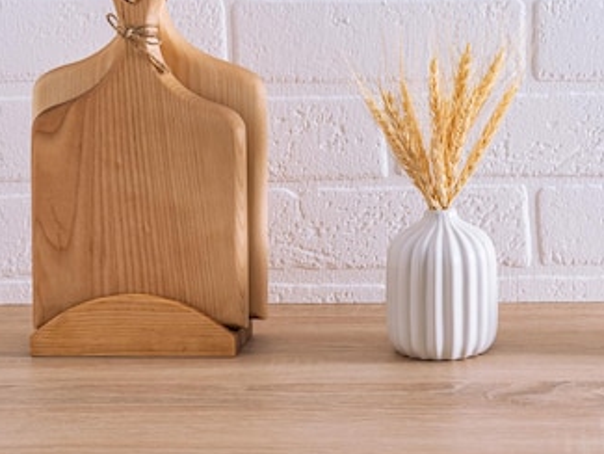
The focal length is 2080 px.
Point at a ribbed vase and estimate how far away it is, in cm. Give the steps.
Pixel: (441, 289)
Opposite edges: (441, 358), (443, 211)
Apparent span = sqrt((443 - 441)^2 + (358 - 211)^2) = 147 px
Physical span ≈ 11.7 cm
Depth = focal length * physical span / apparent span = 2080 * 11.7 / 147 = 165.6 cm
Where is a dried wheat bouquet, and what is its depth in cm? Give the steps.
Pixel: (446, 123)
Opposite edges: (402, 168), (506, 49)
Apparent span = sqrt((506 - 402)^2 + (168 - 49)^2) = 158 px
Physical span ≈ 12.8 cm
Depth = focal length * physical span / apparent span = 2080 * 12.8 / 158 = 168.5 cm
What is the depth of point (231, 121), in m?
1.68
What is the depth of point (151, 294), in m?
1.69
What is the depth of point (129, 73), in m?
1.69
